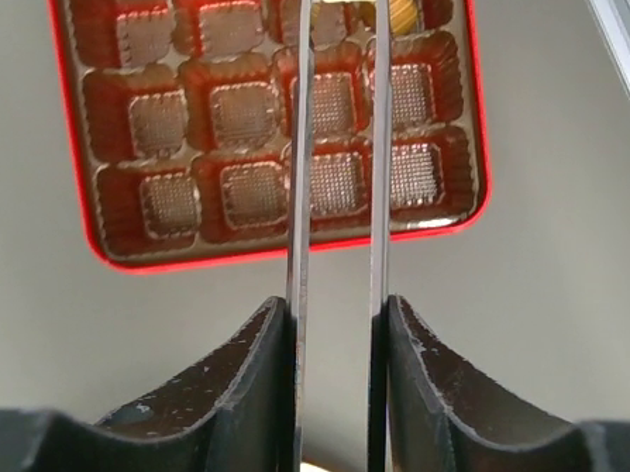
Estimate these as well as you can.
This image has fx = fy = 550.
(1) Report the depth value at the spot at (64, 468). (Unit: metres)
Solution: approximately 0.036 m
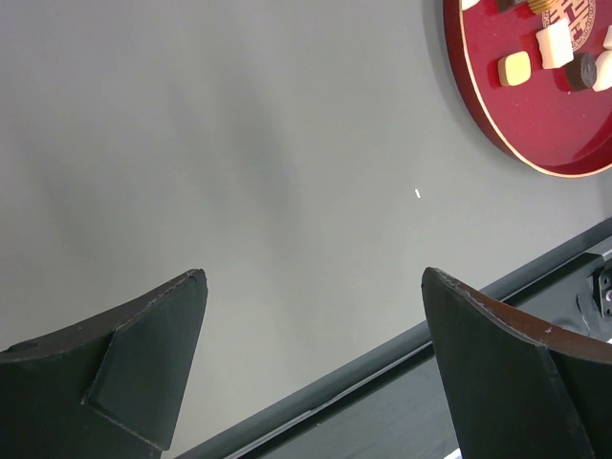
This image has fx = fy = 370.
(2) Report the depth value at the spot at (450, 263). (Unit: metres)
Solution: approximately 0.349 m
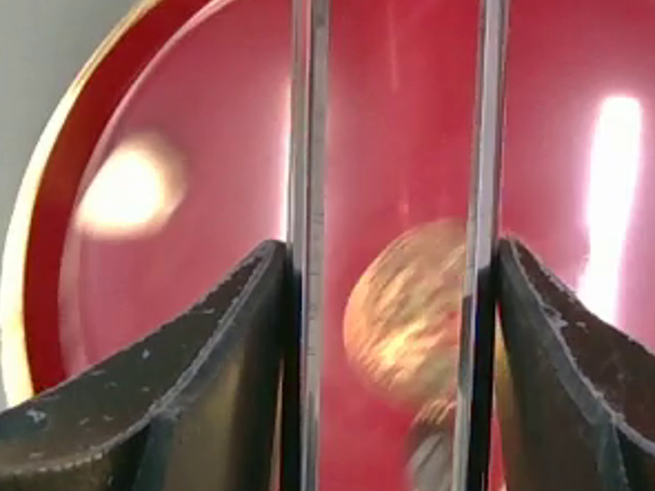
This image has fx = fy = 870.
(3) Report the depth value at the spot at (145, 294). (Unit: metres)
Solution: approximately 0.330 m
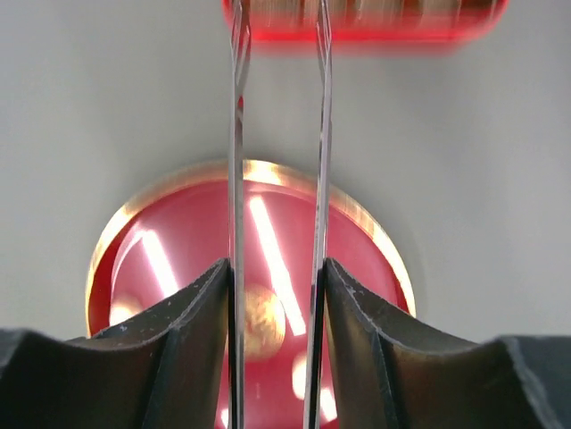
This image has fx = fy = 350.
(4) Report the depth value at the spot at (221, 294). (Unit: metres)
Solution: approximately 0.115 m
